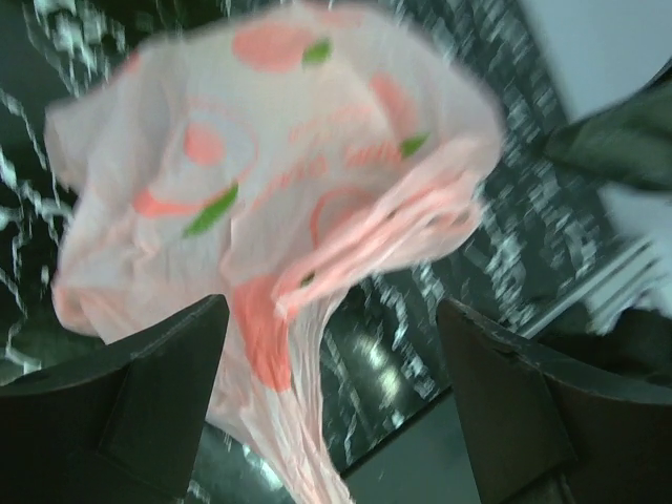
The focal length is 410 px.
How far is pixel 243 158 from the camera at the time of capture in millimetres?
254

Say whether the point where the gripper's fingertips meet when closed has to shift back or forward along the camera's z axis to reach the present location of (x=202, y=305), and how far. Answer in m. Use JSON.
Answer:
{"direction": "back", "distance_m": 0.020}

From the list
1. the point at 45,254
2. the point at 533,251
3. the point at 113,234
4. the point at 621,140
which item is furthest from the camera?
the point at 533,251

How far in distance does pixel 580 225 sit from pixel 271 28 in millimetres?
519

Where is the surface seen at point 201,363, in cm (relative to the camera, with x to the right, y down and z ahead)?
(-4.0, 3.2, 12.0)

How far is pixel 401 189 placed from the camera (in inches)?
10.95

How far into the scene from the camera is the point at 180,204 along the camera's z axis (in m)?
0.239

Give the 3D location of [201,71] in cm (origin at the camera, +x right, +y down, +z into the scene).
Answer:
(-8.5, -11.5, 25.3)

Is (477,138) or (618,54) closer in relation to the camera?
(477,138)

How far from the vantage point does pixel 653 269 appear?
658 mm

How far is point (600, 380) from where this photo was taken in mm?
80

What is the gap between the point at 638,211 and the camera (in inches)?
25.57

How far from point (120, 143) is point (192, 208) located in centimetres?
6.0

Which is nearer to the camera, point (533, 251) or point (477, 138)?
point (477, 138)

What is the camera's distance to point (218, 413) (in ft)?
0.728

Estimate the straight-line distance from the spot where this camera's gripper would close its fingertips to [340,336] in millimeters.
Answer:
248

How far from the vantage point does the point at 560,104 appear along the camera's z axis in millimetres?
616

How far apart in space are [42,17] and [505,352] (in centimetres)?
40.4

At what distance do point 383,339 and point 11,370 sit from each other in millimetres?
301

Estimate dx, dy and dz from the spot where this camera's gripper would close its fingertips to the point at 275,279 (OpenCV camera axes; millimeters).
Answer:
(-35, -5, 93)

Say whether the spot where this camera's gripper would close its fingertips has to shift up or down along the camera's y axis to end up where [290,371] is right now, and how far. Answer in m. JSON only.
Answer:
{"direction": "down", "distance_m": 0.045}

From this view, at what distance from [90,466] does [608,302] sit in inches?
26.94

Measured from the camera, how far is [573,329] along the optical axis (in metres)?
0.543

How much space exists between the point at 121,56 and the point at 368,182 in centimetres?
23.2

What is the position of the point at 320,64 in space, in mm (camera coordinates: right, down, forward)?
(-12, -136, 289)

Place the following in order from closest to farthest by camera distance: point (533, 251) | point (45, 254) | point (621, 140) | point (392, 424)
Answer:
point (621, 140) < point (45, 254) < point (392, 424) < point (533, 251)

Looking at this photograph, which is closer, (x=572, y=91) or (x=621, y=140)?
(x=621, y=140)
